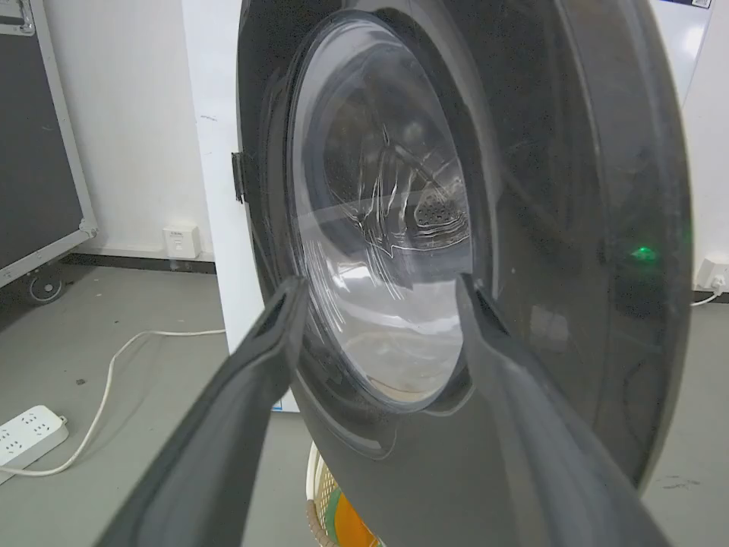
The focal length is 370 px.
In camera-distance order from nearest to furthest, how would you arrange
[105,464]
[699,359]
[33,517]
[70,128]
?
[33,517]
[105,464]
[699,359]
[70,128]

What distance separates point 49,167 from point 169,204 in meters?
0.291

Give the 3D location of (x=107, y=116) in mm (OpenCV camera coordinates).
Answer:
(-708, -432, 1032)

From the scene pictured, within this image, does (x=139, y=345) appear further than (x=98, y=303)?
No

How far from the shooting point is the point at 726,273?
1.021 metres

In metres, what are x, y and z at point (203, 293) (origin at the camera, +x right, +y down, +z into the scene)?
(-0.482, 0.061, 1.145)

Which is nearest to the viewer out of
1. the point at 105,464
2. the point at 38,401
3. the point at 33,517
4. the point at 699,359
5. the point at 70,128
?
the point at 33,517

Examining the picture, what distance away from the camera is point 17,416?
737 millimetres

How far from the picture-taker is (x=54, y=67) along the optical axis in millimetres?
936

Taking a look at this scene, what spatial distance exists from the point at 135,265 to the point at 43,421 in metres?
0.666

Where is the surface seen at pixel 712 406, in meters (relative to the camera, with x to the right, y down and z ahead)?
(0.774, 0.298, 0.749)

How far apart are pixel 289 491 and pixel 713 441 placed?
0.817 m

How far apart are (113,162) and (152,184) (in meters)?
0.119

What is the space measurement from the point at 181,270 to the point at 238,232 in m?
0.842

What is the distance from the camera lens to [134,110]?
1016 mm

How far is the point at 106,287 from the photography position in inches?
46.27

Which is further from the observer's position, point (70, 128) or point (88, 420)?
point (70, 128)

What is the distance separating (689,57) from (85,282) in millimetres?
1522

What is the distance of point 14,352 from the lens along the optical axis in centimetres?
90.3

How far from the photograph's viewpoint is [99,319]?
1025 millimetres

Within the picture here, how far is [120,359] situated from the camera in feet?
2.903

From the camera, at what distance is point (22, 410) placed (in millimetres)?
749

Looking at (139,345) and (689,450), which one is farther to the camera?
(139,345)
